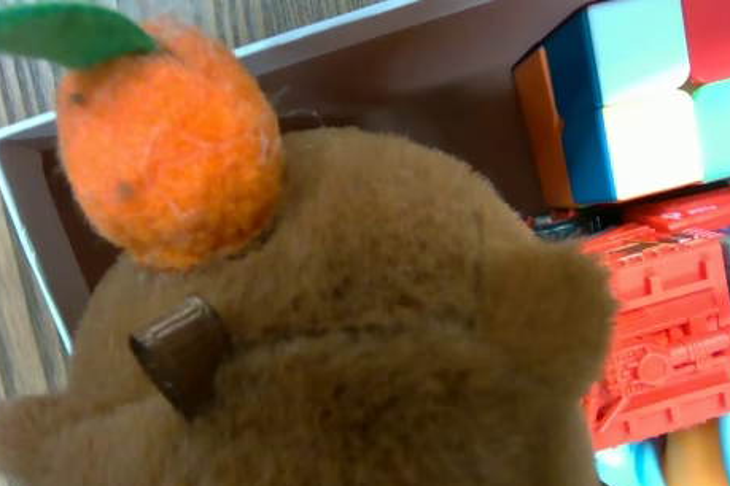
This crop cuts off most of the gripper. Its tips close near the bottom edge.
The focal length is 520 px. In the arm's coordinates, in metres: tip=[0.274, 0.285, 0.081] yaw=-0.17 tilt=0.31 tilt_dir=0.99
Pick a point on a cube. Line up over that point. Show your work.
Cube: pixel (616, 48)
Spot straight below the gripper: (353, 350)
Gap right in the picture ≈ 0.061 m
Gap up in the picture ≈ 0.087 m
Picture right, in the arm's axes = (cos(yaw), sin(yaw)) = (cos(-0.17), sin(-0.17)) = (0.986, -0.169)
Picture up, in the arm's axes = (-sin(yaw), cos(yaw)) = (0.169, 0.986)
Move = gap right × picture right + gap up × picture up = 0.061 × (0.986, -0.169) + 0.087 × (0.169, 0.986) = (0.075, 0.075) m
New position = tip + move = (0.274, 0.285) + (0.075, 0.075) = (0.349, 0.360) m
Distance to move = √(0.075² + 0.075²) = 0.106 m
Already lined up (within 0.02 m)? 0.106 ≥ 0.02, so no
